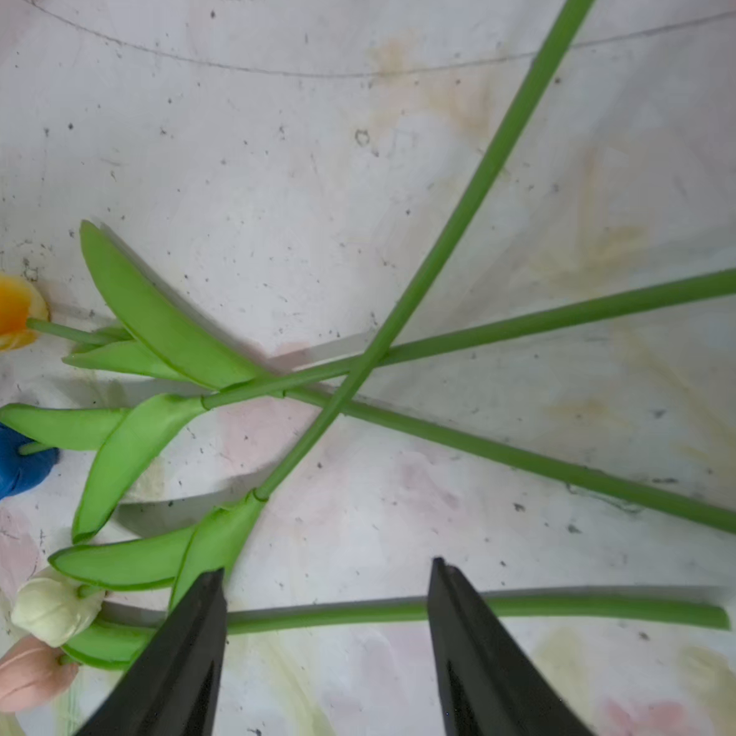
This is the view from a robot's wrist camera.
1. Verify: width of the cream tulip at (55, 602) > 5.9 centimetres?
No.
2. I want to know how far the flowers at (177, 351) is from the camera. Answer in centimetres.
The flowers at (177, 351) appears at a camera distance of 15.6 centimetres.
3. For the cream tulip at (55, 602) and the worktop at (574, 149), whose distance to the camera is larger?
Between the cream tulip at (55, 602) and the worktop at (574, 149), the object deeper in the scene is the cream tulip.
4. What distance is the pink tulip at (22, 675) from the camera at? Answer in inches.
The distance between the lens and the pink tulip at (22, 675) is 8.6 inches.
